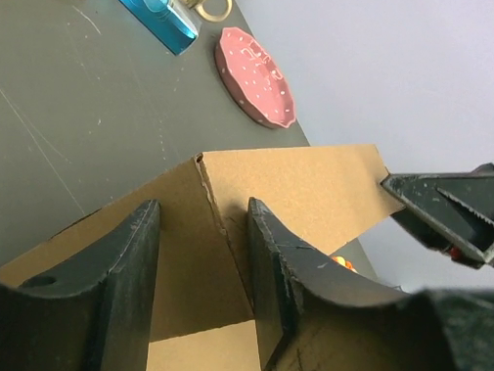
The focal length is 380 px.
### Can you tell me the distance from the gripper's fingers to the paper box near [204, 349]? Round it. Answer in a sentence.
Right now, the paper box near [204, 349] is 0.24 metres from the gripper tips.

